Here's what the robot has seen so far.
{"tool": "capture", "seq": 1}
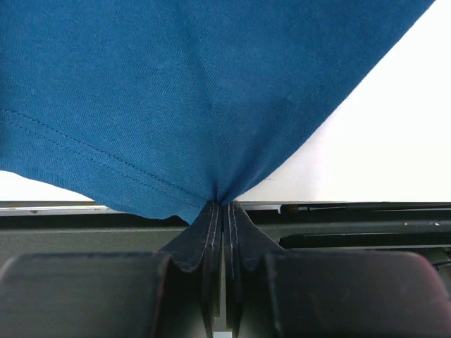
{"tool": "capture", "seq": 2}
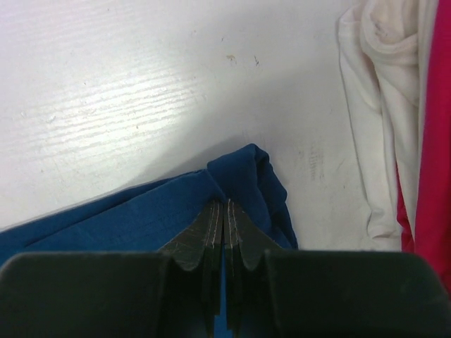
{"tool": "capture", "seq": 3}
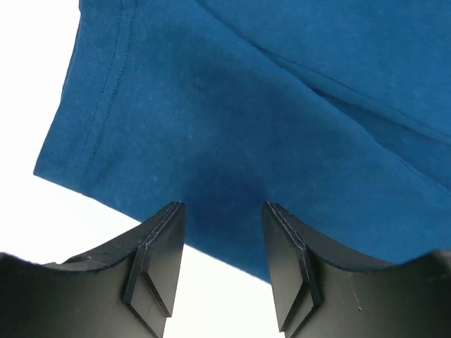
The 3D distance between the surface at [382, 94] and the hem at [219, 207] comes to 3.8 inches.
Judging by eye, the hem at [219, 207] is 6.0 inches from the camera.
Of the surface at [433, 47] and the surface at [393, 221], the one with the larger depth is the surface at [393, 221].
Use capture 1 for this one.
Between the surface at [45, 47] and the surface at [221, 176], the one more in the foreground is the surface at [45, 47].
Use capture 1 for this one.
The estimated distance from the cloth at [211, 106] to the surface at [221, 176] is 1.3 inches.
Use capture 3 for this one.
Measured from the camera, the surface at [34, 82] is 5.9 inches away.
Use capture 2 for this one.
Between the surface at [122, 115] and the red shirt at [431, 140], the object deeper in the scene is the surface at [122, 115].
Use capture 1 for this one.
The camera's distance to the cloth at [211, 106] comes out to 4.4 inches.
